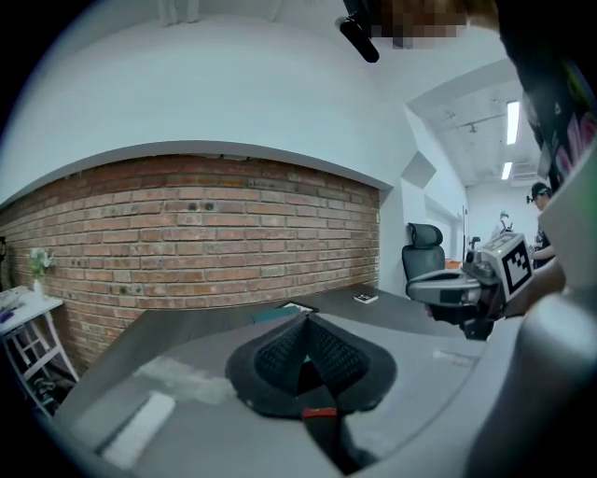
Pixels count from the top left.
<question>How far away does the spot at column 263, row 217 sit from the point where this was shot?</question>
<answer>about 62.9 cm</answer>
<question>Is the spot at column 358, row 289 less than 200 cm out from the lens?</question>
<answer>yep</answer>
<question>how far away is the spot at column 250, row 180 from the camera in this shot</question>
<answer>about 59.8 cm</answer>
